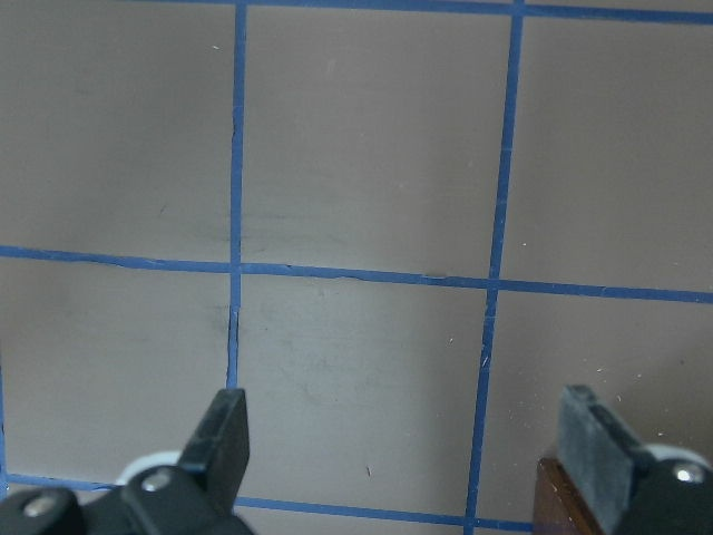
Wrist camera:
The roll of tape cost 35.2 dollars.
1. Compare the depth of the point at (x=203, y=354) and the point at (x=244, y=463); which is closer to the camera?
Closer: the point at (x=244, y=463)
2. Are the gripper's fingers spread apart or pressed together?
Spread apart
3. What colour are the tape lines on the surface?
Blue
4. Depth to the point at (x=305, y=295), please. Answer in cm.
The camera is 48.7 centimetres from the point at (x=305, y=295).
5. From the camera's point of view, which is nearer: the point at (x=275, y=506) or the point at (x=419, y=30)?
The nearer one is the point at (x=419, y=30).
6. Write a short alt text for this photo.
A robot gripper hovers over a flat surface marked with a grid of tape, with a wooden object near the right finger.
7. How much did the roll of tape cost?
35.2 dollars
8. Let me know whether the point at pixel (x=557, y=502) is farther from the camera than 80 centimetres. Answer yes or no.
no
